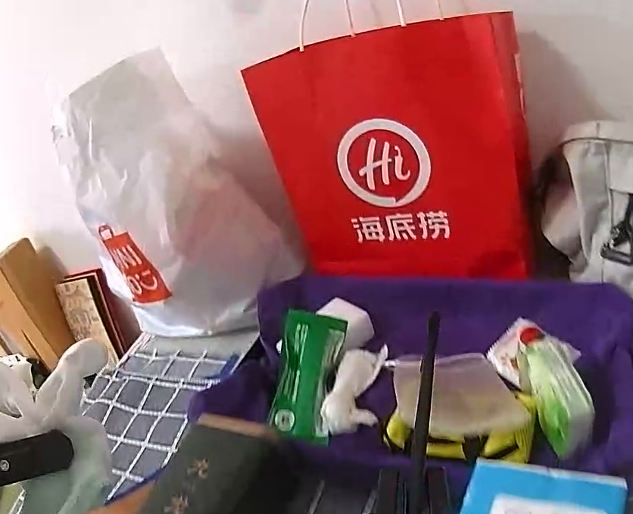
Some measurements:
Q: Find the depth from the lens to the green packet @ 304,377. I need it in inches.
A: 15.2 in
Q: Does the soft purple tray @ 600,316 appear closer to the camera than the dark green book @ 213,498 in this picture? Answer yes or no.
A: No
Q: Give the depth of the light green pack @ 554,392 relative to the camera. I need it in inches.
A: 10.2 in
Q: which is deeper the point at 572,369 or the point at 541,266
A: The point at 541,266
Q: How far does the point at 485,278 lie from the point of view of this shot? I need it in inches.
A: 16.4 in
